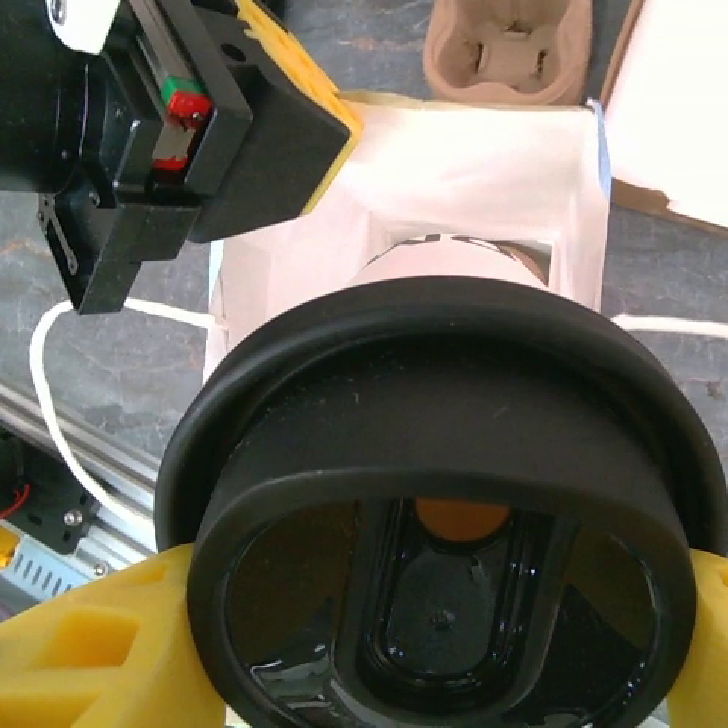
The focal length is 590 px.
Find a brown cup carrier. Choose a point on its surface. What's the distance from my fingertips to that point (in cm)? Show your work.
Where the fingertips would meet: pixel (454, 582), depth: about 9.3 cm
Brown cup carrier: pixel (495, 52), depth: about 42.0 cm
Forward = object depth - fingertip depth = 42.0 - 9.3 = 32.7 cm
Right of the fingertips: about 3.0 cm
Down from the fingertips: about -25.4 cm
Distance = sqrt(forward^2 + right^2 + down^2) = sqrt(32.7^2 + 3.0^2 + (-25.4)^2) = 41.5 cm
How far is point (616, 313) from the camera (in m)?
0.442
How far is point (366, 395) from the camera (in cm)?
7.2
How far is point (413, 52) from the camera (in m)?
0.487
